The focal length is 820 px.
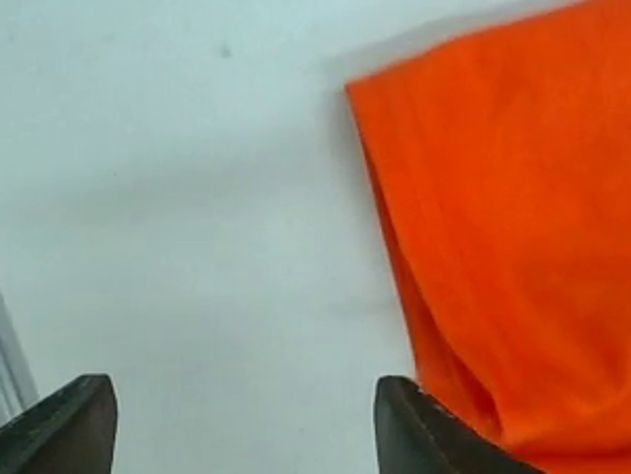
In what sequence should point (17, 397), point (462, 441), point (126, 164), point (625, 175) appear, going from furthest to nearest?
point (17, 397) → point (126, 164) → point (625, 175) → point (462, 441)

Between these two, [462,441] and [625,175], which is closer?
[462,441]

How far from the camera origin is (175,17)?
240 millimetres

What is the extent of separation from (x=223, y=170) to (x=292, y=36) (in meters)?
0.044

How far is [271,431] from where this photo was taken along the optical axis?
27.1cm

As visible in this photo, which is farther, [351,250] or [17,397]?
[17,397]

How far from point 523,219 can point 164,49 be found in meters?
0.114

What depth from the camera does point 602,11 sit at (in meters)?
0.219

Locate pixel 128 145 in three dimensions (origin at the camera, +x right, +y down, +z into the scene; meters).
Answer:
(-0.058, -0.028, 0.253)

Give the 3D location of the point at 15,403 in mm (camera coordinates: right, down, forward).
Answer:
(-110, 61, 289)

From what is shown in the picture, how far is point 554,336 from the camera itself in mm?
235

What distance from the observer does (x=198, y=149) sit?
9.83 inches

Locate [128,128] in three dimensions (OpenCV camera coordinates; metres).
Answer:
(-0.057, -0.033, 0.252)

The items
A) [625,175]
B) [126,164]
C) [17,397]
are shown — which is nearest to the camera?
[625,175]

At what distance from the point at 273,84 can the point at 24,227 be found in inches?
3.83

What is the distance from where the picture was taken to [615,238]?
0.229 meters

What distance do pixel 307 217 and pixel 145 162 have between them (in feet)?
0.174

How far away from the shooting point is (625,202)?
0.227 meters

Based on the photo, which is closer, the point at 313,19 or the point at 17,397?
the point at 313,19

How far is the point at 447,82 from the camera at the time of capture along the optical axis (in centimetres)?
22.7

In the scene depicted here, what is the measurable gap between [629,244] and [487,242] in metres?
0.038

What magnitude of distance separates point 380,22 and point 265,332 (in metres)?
0.100

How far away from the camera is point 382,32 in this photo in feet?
0.760
